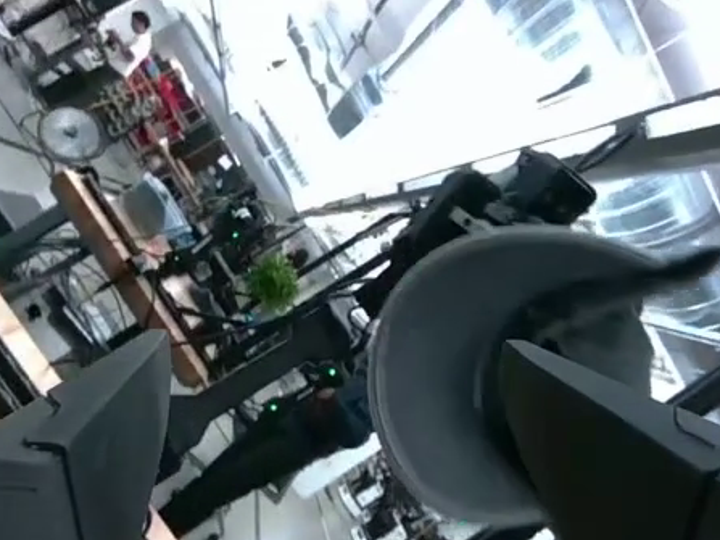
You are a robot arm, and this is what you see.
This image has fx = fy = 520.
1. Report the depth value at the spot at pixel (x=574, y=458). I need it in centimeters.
Looks like 9 cm.
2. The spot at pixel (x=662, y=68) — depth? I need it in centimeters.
235 cm or so.
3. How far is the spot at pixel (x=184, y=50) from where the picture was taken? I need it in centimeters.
The camera is 466 cm from the spot at pixel (x=184, y=50).
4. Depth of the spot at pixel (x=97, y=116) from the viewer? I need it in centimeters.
About 468 cm.
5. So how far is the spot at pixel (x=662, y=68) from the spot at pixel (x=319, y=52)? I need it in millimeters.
I'd say 3002 mm.
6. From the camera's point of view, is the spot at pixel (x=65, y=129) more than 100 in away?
Yes.
